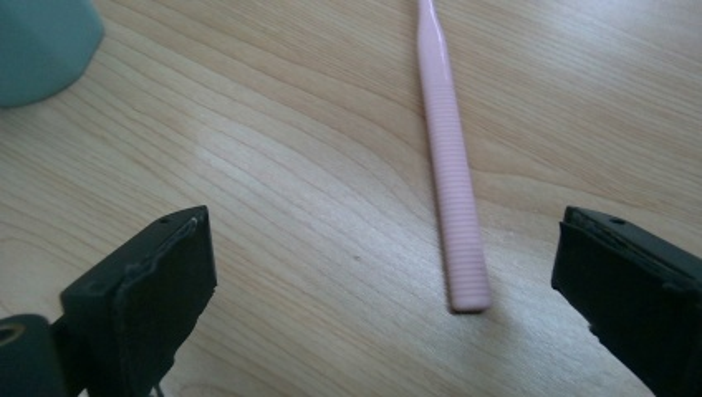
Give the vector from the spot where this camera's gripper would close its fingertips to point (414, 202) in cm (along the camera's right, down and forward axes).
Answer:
(1.5, -0.5, 2.4)

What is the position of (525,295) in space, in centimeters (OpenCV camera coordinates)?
(5.9, 3.3, 12.1)

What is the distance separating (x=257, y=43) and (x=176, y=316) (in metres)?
0.14

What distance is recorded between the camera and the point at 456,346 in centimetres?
11.6

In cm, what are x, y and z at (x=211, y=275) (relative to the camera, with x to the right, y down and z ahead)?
(-3.3, 1.8, 8.4)

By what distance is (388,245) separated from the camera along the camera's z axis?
0.13m

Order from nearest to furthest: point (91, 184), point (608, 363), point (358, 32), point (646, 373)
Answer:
1. point (646, 373)
2. point (608, 363)
3. point (91, 184)
4. point (358, 32)

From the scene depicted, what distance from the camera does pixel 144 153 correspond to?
0.15 metres

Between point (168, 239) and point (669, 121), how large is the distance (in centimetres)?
18.4

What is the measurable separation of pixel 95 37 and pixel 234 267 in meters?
0.14

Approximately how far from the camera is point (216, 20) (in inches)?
7.16

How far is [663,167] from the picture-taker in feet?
0.45

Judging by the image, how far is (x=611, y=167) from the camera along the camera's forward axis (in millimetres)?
138

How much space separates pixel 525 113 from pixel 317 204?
3.72 inches

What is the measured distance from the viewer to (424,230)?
13.2cm

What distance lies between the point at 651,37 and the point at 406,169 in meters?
0.13

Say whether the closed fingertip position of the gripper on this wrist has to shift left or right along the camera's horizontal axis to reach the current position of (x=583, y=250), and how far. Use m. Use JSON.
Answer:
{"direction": "right", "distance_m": 0.041}

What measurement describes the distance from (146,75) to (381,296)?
5.89 inches

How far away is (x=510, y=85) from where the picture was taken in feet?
0.51

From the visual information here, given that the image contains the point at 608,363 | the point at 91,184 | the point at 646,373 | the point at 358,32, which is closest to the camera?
the point at 646,373

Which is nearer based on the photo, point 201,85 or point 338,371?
point 338,371

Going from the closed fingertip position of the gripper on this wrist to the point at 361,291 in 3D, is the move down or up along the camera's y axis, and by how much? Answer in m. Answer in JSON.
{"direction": "down", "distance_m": 0.026}

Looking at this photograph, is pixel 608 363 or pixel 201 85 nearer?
pixel 608 363

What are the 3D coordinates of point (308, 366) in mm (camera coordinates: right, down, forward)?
(-13, 55, 116)

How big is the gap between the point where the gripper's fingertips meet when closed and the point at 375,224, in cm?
2.2

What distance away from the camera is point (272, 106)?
158 millimetres
